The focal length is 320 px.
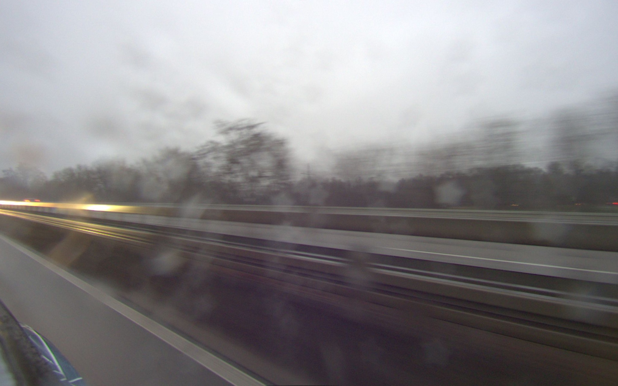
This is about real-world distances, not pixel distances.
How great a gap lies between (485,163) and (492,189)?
212cm

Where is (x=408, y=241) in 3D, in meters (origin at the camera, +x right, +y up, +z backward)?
(0.99, -0.45, -3.03)

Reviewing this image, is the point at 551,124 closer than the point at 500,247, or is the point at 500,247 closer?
the point at 500,247

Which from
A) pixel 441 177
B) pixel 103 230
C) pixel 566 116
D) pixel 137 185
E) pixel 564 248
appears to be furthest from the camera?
pixel 137 185

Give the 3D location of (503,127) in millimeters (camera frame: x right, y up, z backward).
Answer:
(11170, 3513, -17991)

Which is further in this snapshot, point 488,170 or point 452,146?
point 452,146

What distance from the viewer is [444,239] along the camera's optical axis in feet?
8.98

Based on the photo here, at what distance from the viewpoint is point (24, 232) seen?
13540mm

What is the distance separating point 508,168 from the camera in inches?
691

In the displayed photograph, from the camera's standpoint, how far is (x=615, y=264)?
218 centimetres

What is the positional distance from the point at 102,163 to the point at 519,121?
63.9 meters

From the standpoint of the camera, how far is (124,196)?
50.0 m

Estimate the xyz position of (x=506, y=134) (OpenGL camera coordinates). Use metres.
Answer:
(11.78, 3.25, -18.68)

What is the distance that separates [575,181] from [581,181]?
283mm

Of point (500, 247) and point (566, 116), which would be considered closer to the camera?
point (500, 247)

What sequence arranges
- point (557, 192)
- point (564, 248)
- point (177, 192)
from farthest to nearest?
point (177, 192) > point (557, 192) > point (564, 248)

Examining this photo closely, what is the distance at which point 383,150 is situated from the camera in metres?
23.4

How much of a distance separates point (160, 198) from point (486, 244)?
45751mm

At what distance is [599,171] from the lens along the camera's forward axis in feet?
49.3

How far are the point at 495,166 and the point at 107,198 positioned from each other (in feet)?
203

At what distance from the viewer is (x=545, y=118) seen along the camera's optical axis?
57.6 ft

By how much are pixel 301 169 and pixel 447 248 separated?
24.6m

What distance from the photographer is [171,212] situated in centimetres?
3501
